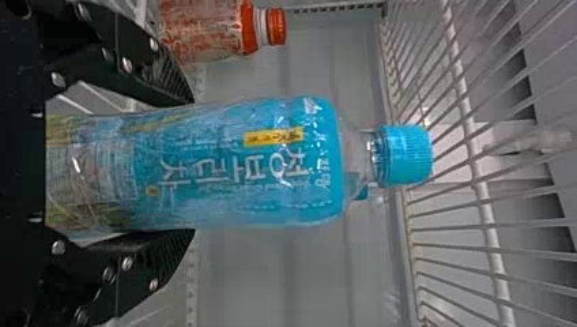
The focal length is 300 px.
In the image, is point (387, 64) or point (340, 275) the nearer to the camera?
point (340, 275)

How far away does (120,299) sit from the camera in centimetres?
11.0

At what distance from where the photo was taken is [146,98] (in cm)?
14.8

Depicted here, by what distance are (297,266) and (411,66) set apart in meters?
0.29

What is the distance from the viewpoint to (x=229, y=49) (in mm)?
310

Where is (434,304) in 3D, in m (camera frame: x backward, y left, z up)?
(-0.358, -0.173, -0.174)

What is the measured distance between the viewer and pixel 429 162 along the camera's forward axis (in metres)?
0.14

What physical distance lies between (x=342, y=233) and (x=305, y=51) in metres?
0.29

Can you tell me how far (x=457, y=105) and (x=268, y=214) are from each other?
0.20 meters

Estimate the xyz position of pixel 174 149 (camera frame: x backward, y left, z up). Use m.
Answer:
(-0.124, 0.050, 0.005)

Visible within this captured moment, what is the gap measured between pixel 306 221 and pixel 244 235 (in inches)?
11.91

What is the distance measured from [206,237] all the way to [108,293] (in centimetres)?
32.2

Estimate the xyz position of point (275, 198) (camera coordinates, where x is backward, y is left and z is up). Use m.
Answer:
(-0.123, 0.007, -0.015)

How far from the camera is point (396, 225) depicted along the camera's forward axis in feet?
1.34

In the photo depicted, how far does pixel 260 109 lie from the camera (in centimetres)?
13.0

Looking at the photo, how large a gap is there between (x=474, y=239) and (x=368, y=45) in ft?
1.06

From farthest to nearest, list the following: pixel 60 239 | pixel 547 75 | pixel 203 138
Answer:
pixel 547 75, pixel 203 138, pixel 60 239

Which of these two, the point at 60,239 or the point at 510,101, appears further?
the point at 510,101

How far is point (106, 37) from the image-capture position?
11.2 cm

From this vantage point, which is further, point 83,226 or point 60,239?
point 83,226

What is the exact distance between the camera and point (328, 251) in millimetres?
406

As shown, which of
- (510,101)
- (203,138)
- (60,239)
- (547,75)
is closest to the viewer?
(60,239)

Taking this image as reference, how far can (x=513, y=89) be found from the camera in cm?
43.1
